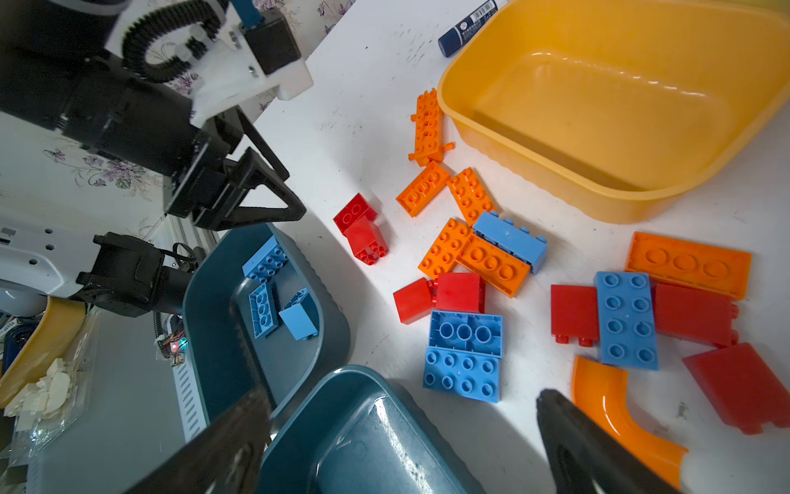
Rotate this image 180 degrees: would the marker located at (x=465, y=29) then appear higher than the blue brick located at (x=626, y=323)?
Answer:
no
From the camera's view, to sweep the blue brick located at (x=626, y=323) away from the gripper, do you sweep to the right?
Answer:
yes
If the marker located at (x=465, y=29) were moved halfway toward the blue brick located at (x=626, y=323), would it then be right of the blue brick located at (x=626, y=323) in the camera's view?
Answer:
no
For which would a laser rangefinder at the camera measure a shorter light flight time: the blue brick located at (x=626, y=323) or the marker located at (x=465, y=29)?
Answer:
the blue brick
